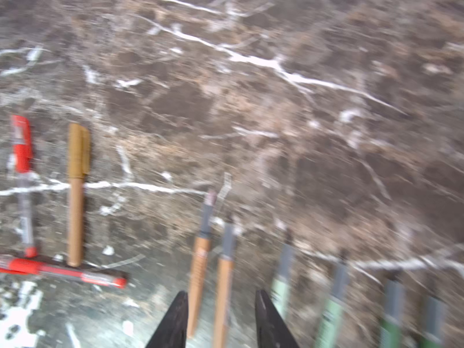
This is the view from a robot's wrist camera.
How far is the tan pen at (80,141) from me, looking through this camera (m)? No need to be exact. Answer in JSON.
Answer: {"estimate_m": 0.21}
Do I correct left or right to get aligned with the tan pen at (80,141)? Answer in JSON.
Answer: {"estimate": "left"}
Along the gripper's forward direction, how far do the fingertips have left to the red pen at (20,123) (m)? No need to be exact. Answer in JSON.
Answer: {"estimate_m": 0.16}
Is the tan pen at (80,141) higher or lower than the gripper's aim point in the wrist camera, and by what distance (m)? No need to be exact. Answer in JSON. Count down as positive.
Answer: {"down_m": -0.02}
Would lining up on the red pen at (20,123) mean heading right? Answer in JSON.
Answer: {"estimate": false}
